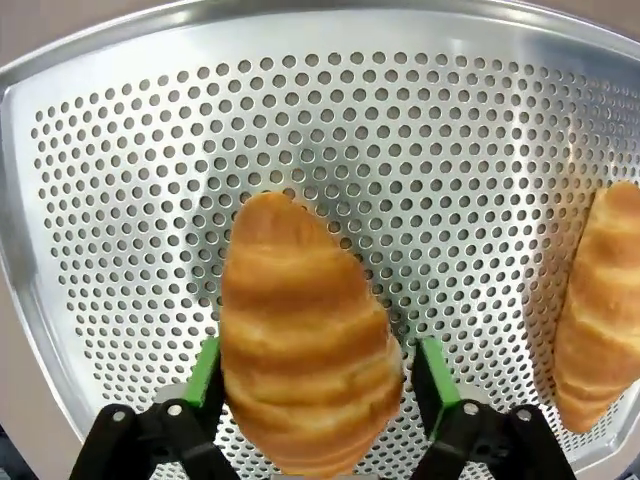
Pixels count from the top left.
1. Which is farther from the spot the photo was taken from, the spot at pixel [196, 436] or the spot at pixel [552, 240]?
spot at pixel [552, 240]
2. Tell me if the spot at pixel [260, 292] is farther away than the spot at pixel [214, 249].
no
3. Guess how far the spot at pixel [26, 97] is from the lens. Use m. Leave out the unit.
0.112
